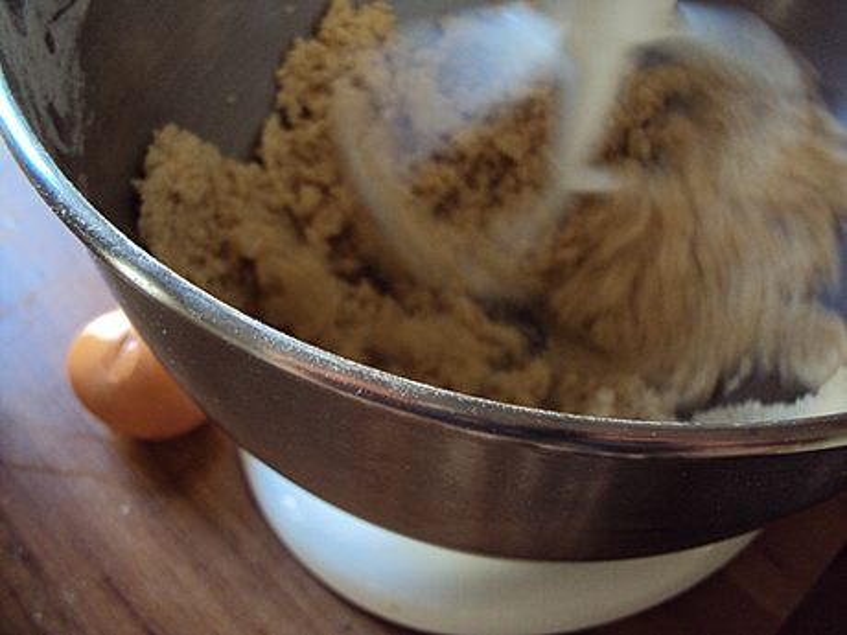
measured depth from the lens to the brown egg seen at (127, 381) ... 41.4 cm
